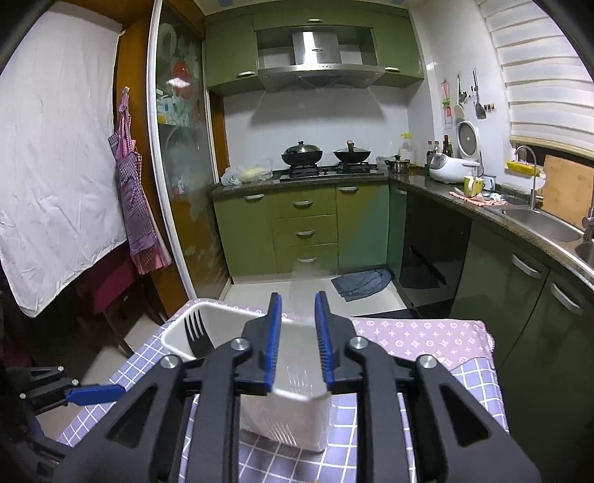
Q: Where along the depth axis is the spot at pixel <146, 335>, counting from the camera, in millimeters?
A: 1288 millimeters
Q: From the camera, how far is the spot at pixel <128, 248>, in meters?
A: 1.117 meters
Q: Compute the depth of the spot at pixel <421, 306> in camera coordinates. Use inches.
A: 45.6 inches
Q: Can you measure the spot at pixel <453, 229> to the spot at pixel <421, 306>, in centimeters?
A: 55.9 centimeters
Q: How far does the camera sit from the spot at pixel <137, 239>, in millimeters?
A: 994 millimeters
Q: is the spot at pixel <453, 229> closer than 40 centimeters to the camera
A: no
